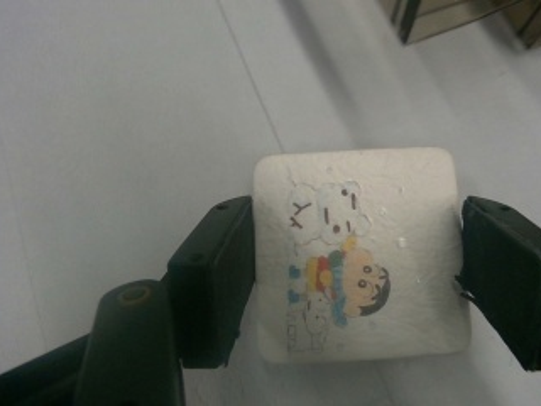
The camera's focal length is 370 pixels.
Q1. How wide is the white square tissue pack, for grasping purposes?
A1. 4.9 cm

